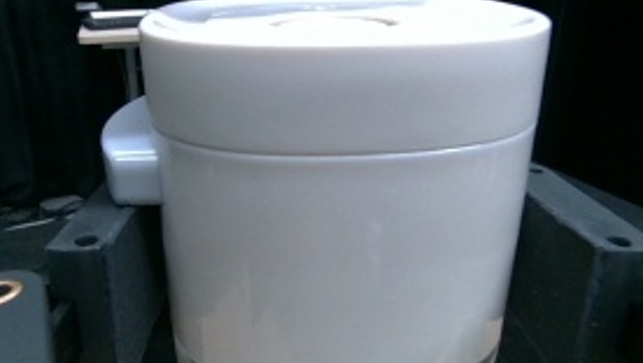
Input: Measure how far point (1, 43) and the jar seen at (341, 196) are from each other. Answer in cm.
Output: 189.4 centimeters
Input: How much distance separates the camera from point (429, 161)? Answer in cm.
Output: 6.8 centimeters
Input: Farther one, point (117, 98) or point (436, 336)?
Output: point (117, 98)
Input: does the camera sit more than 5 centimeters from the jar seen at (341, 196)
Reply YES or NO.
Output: YES
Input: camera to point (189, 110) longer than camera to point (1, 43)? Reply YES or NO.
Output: NO
